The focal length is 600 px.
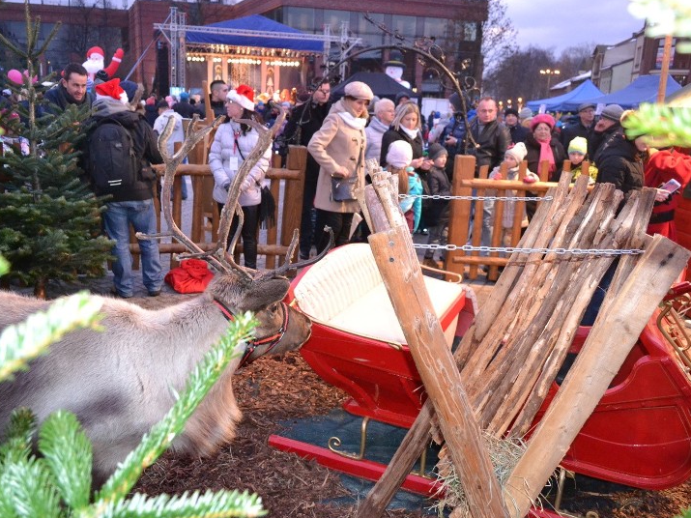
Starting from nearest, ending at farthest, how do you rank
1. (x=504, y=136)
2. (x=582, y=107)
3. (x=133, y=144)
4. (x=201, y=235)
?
(x=133, y=144) < (x=201, y=235) < (x=504, y=136) < (x=582, y=107)

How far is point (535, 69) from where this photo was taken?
5496cm

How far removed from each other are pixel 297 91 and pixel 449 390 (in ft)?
63.3

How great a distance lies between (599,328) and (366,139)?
512cm

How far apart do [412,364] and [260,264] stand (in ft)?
16.2

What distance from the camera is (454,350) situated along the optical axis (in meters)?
4.44

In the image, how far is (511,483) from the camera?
271cm

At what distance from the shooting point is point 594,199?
3381 mm

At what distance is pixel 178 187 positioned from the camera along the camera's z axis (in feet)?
24.5

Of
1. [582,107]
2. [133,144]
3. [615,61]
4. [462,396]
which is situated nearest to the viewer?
[462,396]

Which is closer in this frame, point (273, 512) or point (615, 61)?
point (273, 512)

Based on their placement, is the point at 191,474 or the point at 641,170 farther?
the point at 641,170

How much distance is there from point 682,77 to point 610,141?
16.0 meters

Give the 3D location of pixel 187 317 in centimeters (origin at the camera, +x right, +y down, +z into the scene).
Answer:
(-82, 30, 309)

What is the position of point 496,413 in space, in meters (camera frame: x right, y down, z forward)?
(0.77, 0.79, 3.10)

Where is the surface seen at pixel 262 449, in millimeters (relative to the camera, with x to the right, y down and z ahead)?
(-546, 1252, 3917)

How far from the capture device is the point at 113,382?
279cm

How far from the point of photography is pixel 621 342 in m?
2.71

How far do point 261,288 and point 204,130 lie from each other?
3.47ft

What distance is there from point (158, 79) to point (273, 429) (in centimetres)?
2886

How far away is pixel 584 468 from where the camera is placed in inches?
128

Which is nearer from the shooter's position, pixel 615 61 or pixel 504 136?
pixel 504 136

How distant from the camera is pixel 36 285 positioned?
5.34 meters
